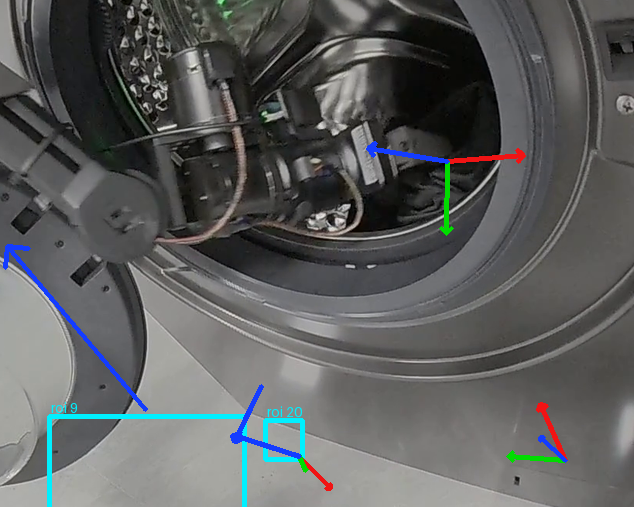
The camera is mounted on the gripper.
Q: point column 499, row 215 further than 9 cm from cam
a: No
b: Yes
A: b: Yes
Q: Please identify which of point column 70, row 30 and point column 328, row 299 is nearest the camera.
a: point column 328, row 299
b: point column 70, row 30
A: b: point column 70, row 30
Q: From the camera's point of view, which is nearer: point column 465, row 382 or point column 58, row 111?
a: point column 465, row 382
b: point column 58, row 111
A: b: point column 58, row 111
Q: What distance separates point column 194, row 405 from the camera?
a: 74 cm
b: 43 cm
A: a: 74 cm
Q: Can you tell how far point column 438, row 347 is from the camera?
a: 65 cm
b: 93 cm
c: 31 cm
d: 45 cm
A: c: 31 cm
